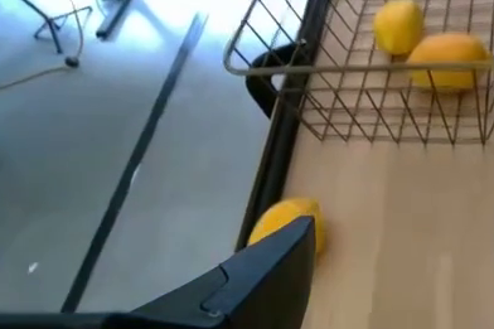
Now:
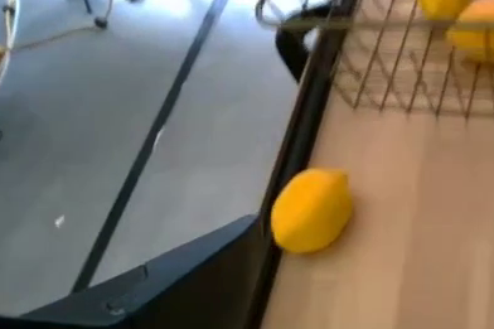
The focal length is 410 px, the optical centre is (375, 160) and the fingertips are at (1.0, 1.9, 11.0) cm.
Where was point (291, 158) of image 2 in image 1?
[265, 190]
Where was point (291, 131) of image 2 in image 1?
[265, 165]
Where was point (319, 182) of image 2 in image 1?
[293, 210]
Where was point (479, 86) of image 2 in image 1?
[435, 114]
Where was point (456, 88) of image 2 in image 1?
[414, 118]
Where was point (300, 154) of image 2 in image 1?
[274, 186]
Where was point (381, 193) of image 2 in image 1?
[350, 217]
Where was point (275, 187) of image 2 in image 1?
[252, 218]
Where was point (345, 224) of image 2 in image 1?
[318, 248]
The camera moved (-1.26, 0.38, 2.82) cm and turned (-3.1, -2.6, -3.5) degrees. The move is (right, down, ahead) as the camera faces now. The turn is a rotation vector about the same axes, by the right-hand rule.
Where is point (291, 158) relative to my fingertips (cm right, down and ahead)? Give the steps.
In image 1: (265, 190)
Lens distortion: small
Corrected for the turn = (265, 190) rotated by (3.1, 2.6, 3.5) degrees = (284, 161)
Disparity in x = 284 - 291 = -7 px, too small to triangulate
Estimated depth ≈ 34.4 cm
Right of the camera = (x - centre x) × depth / focal length = (291 - 375) × 34.4 / 410 = -7.0 cm
Down from the camera = (y - centre y) × depth / focal length = (158 - 160) × 34.4 / 410 = -0.2 cm
From the fingertips = (right, down, depth) - fingertips = (-7.0, -0.2, 34.4) - (1.0, 1.9, 11.0) = (-8.0, -2.1, 23.4) cm
Would closing now pinch that exact spot? no
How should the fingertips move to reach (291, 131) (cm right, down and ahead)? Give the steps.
In image 1: (265, 165)
Lens distortion: small
Corrected for the turn = (265, 165) rotated by (3.1, 2.6, 3.5) degrees = (285, 137)
Disparity in x = 285 - 291 = -6 px, too small to triangulate
Estimated depth ≈ 35.4 cm
Right of the camera = (x - centre x) × depth / focal length = (291 - 375) × 35.4 / 410 = -7.3 cm
Down from the camera = (y - centre y) × depth / focal length = (131 - 160) × 35.4 / 410 = -2.5 cm
From the fingertips = (right, down, depth) - fingertips = (-7.3, -2.5, 35.4) - (1.0, 1.9, 11.0) = (-8.3, -4.4, 24.4) cm
Would closing now pinch that exact spot? no
